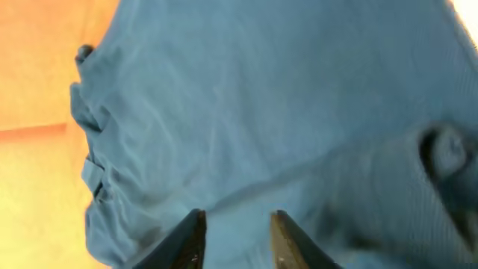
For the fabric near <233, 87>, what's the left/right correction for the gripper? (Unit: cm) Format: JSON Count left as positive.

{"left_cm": 0.3}

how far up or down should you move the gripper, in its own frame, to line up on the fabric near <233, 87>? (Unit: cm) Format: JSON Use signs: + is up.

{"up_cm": 2.6}

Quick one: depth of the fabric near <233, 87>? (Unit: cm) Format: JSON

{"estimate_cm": 18.7}

